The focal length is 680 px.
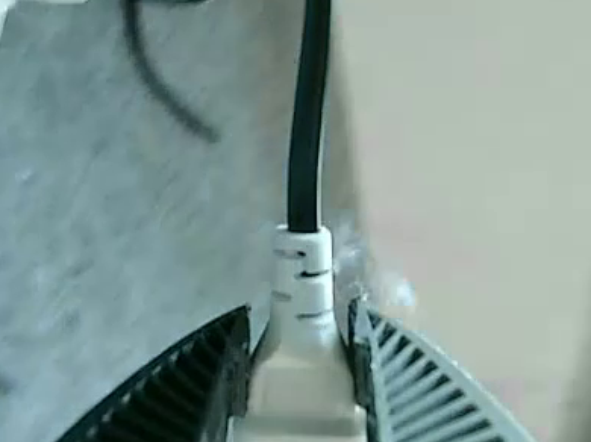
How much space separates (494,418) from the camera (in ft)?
0.321

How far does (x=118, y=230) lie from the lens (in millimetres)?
317

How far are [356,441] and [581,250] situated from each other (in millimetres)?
407

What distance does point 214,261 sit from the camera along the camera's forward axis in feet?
1.292

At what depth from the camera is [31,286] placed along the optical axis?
0.276 meters

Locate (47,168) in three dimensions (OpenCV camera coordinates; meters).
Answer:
(-0.098, -0.021, 0.272)

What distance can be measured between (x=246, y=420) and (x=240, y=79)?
27.8 cm

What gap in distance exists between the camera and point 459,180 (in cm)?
50.0

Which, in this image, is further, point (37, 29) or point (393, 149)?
point (393, 149)

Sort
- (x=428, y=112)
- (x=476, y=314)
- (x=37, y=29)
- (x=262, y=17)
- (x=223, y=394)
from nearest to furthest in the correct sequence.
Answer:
(x=223, y=394), (x=37, y=29), (x=262, y=17), (x=428, y=112), (x=476, y=314)

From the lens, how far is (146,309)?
346mm

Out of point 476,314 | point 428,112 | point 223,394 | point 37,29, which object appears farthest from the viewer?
point 476,314

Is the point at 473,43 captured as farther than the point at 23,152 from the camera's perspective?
Yes

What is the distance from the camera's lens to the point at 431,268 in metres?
0.581

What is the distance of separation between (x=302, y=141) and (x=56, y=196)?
0.587 feet

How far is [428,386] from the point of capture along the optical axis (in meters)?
0.106

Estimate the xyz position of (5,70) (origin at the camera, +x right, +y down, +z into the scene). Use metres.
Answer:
(-0.103, -0.053, 0.246)

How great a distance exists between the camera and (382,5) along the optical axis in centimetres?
44.1

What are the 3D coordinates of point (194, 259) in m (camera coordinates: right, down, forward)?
(-0.055, 0.021, 0.375)

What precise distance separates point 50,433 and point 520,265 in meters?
0.363

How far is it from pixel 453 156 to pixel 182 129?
223mm

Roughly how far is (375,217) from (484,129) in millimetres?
142
